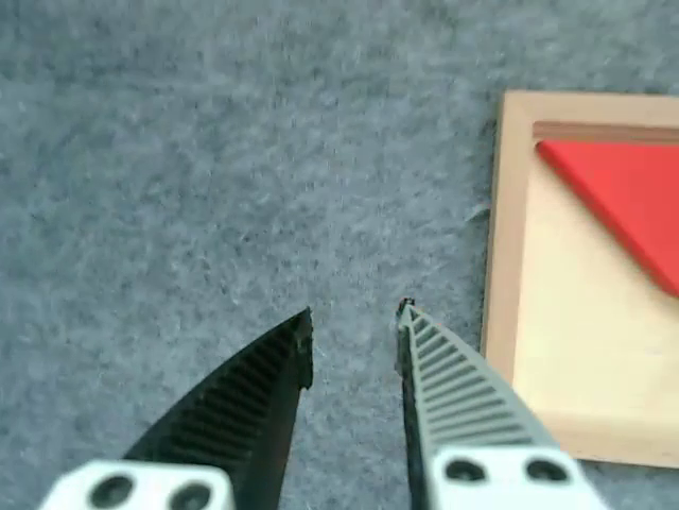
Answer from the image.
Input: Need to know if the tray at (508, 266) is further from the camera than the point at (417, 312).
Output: Yes.
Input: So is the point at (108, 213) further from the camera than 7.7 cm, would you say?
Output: Yes.
